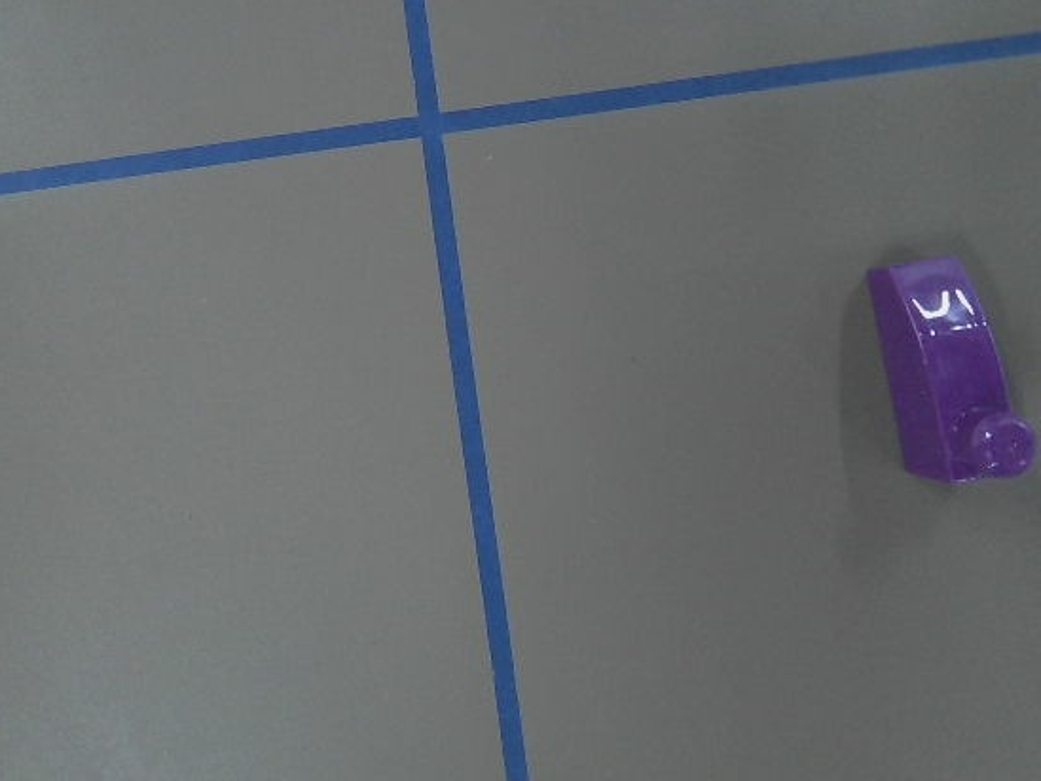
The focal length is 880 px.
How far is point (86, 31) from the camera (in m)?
0.418
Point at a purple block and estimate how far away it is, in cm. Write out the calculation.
Pixel: (958, 429)
Opposite edges: (931, 260), (975, 479)
Span in the image = √((975 − 931)² + (479 − 260)²) = 223 px
Physical span ≈ 9.5 cm
Depth = focal length × physical span ÷ span in the image = 880 × 9.5 ÷ 223 = 37.5 cm
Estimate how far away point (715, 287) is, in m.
0.409
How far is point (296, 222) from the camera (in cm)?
41.4
